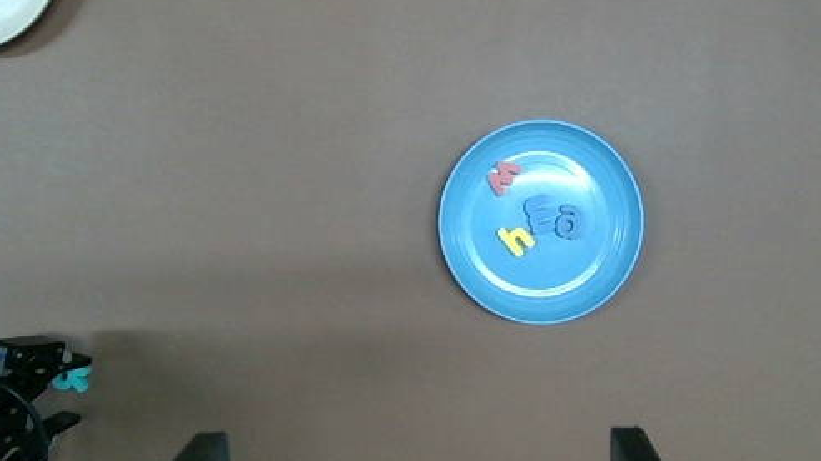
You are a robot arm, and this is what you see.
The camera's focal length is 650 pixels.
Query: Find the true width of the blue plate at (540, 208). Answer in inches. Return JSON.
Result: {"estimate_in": 7.8}
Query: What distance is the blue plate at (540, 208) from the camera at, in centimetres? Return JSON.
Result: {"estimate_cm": 64.0}
